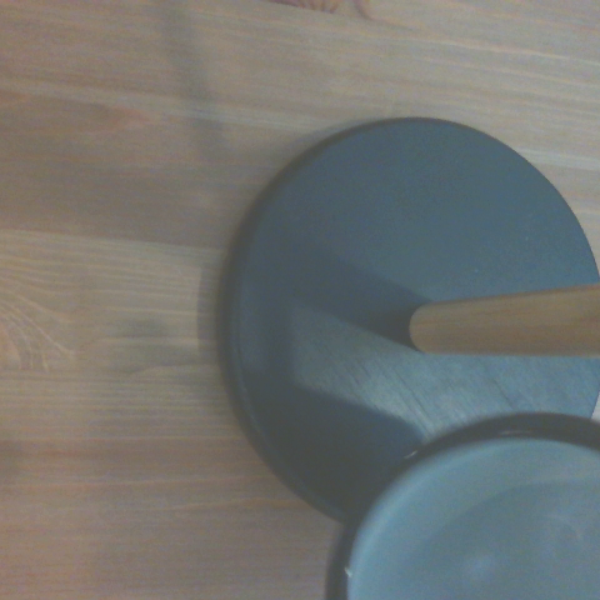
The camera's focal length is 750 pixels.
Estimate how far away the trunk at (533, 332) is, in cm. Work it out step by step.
True span ≈ 1.6 cm
Edges: (533, 293), (533, 355)
Apparent span = 355 - 293 = 62 px
Depth = focal length * true span / apparent span = 750 * 1.6 / 62 = 19.4 cm
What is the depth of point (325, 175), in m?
0.266
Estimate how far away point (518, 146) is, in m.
0.310
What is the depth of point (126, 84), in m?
0.265
